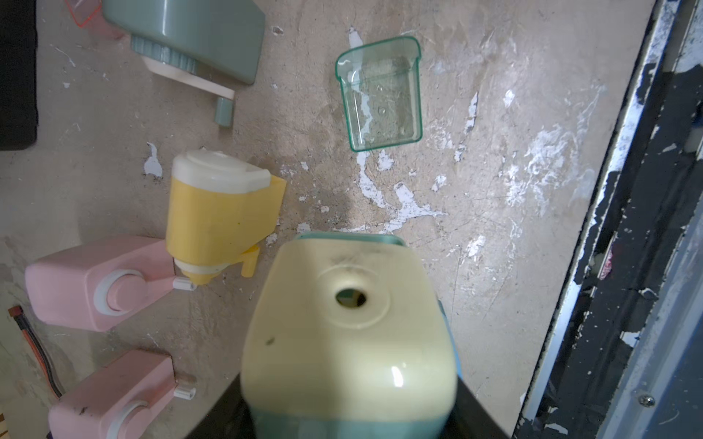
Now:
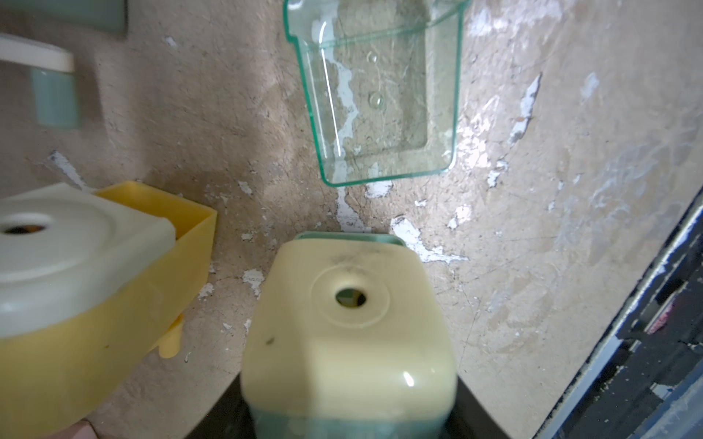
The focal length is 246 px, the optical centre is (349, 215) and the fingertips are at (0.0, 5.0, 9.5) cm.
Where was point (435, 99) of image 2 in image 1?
[416, 109]
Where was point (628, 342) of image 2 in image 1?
[586, 287]
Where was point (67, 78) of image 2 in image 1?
[231, 102]
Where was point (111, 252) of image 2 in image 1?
[250, 173]
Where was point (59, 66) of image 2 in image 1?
[229, 96]
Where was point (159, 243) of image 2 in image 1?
[264, 180]
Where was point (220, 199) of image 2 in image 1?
[289, 173]
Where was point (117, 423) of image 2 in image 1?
[191, 359]
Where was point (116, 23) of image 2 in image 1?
[252, 78]
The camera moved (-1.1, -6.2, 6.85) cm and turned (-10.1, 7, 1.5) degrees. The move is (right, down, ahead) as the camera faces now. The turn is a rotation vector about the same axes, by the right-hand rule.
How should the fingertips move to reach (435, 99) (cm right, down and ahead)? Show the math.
Same point in image 1: (416, 109)
Lens distortion: small
Without the rotation = (416, 109) rotated by (10.1, -7, -1.5) degrees = (386, 55)
Shift in x = 386 - 435 = -49 px
Pixels from centre = 386 - 349 = 37 px
Depth = (focal length * move right - pixels from centre * move ahead) / shift = (246 * (-1.1) - 37 * 6.85) / (-49) = (-270.6 - 253.45) / (-49) = -524.05 / (-49) = 10.7 cm
Right of the camera ≈ 3.8 cm
Down from the camera ≈ -4.7 cm
From the fingertips = (right, down, depth) - fingertips = (3.8, -4.7, 10.7) - (0.0, 5.0, 9.5) = (3.8, -9.7, 1.2) cm
Would the fingertips close on that exact spot? no
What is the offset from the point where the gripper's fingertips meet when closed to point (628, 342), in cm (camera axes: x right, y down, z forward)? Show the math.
Same point in image 1: (586, 287)
Lens distortion: small
Without the rotation = (586, 287) rotated by (10.1, -7, -1.5) degrees = (529, 232)
Shift in y = 232 - 342 = -110 px
Pixels from centre = 232 - 215 = 17 px
Depth = (focal length * move down - pixels from centre * move ahead) / shift = (246 * (-6.2) - 17 * 6.85) / (-110) = (-1525.2 - 116.45) / (-110) = -1641.65 / (-110) = 14.9 cm
Right of the camera ≈ 17.0 cm
Down from the camera ≈ 7.3 cm
From the fingertips = (right, down, depth) - fingertips = (17.0, 7.3, 14.9) - (0.0, 5.0, 9.5) = (17.0, 2.3, 5.4) cm
Would the fingertips close on that exact spot? no
